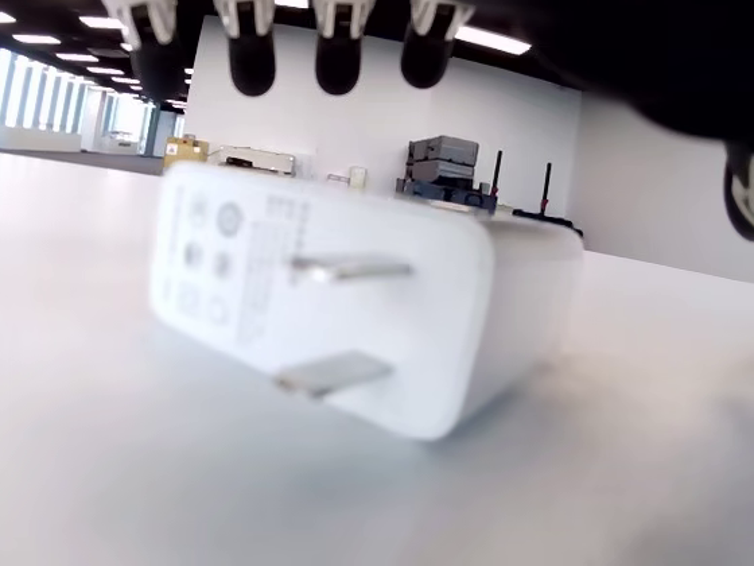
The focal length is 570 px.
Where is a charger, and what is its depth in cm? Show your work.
Position in the image: (352, 307)
Edges: (340, 408), (376, 195)
Size in the image = √((376 - 340)² + (408 - 195)²) = 216 px
Real size ≈ 2.8 cm
Distance = focal length · real size / size in the image = 570 · 2.8 / 216 = 7.4 cm
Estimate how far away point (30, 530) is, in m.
0.038
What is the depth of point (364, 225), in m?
0.069
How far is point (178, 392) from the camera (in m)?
0.073
